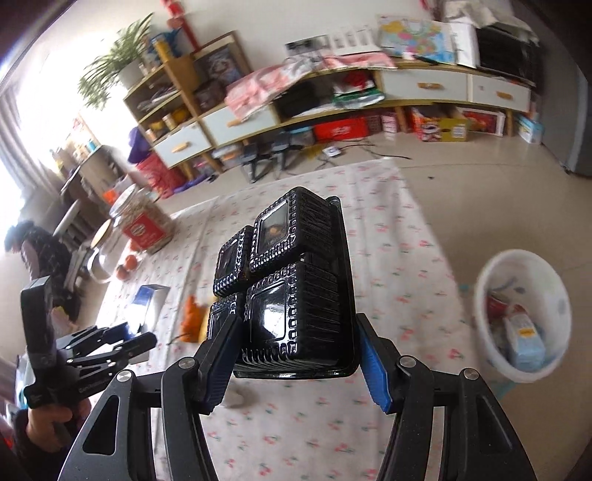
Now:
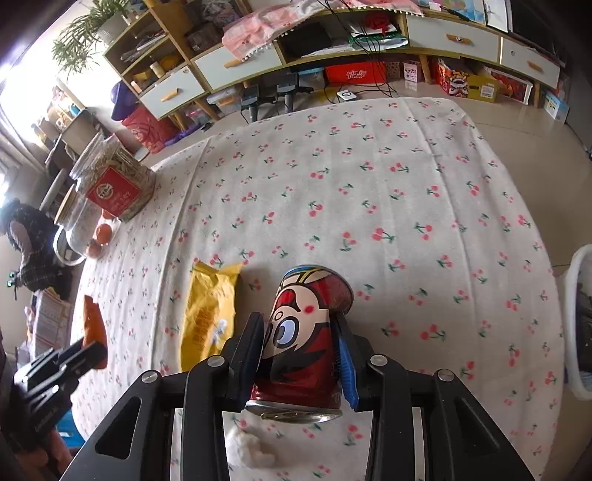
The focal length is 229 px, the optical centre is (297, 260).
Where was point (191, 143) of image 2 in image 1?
[199, 194]
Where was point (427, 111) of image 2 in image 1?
[364, 174]
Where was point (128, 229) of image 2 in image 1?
[153, 260]
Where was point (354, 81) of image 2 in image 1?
[339, 137]
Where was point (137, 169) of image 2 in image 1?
[161, 216]
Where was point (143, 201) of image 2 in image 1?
[165, 241]
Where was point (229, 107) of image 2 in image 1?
[231, 161]
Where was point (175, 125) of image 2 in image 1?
[184, 175]
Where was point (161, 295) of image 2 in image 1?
[180, 303]
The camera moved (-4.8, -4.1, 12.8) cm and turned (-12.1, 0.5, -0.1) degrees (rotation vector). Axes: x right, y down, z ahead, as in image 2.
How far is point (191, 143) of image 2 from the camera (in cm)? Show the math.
Match in image 1: (199, 194)
Lens distortion: too large to triangulate
Depth ~ 102.9 cm
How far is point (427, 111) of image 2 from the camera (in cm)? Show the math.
Match in image 1: (364, 174)
Lens distortion: too large to triangulate
Depth ~ 21.1 cm
